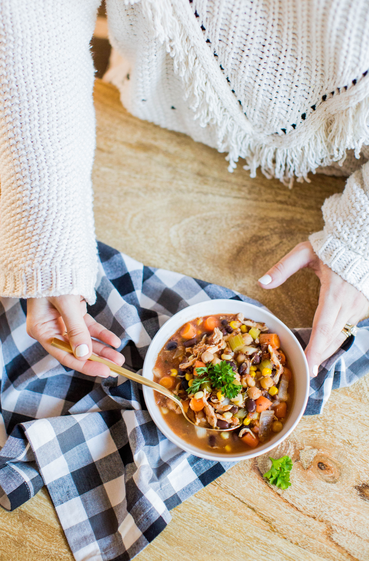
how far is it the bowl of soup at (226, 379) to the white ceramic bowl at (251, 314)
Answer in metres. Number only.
0.073
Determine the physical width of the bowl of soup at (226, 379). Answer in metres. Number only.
0.154
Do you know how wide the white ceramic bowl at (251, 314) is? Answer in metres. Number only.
0.154
